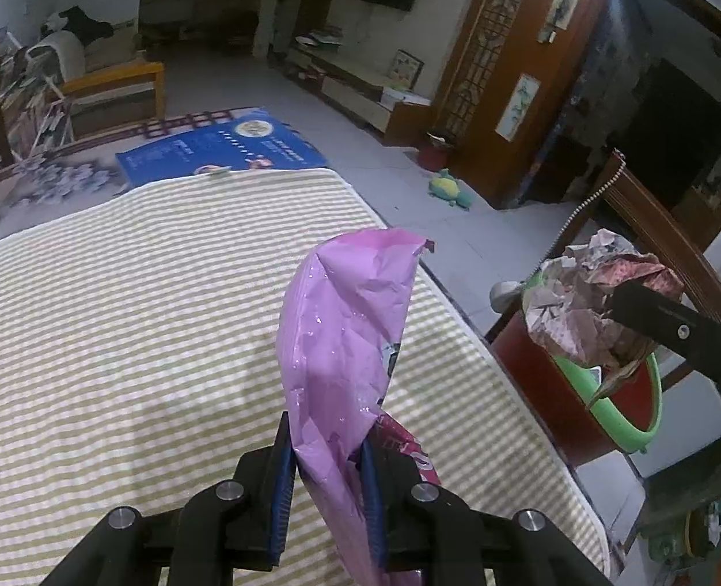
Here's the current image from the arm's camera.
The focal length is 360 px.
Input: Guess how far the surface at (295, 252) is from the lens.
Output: Maybe 0.345 m.
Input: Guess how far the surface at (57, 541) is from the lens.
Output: Maybe 0.120 m.
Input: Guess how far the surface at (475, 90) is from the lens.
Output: Maybe 2.045 m.
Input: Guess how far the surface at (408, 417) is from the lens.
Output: Maybe 0.262 m.
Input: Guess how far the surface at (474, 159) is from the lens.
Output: Maybe 2.270 m.
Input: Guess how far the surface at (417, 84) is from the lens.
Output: Maybe 2.456 m.
